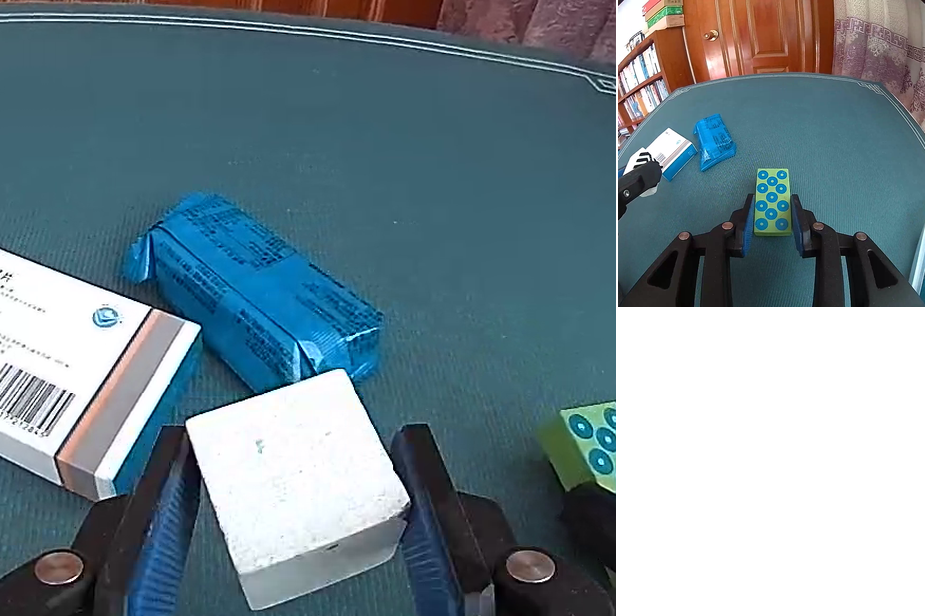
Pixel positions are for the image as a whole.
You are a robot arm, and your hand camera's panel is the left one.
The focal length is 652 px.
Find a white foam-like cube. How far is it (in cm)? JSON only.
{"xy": [297, 488], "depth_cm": 9.9}
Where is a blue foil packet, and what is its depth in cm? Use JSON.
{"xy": [260, 304], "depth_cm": 21.1}
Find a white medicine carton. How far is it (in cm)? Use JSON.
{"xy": [27, 356], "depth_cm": 18.2}
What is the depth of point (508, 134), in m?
0.387
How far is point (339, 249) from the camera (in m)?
0.277
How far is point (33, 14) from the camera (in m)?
0.415
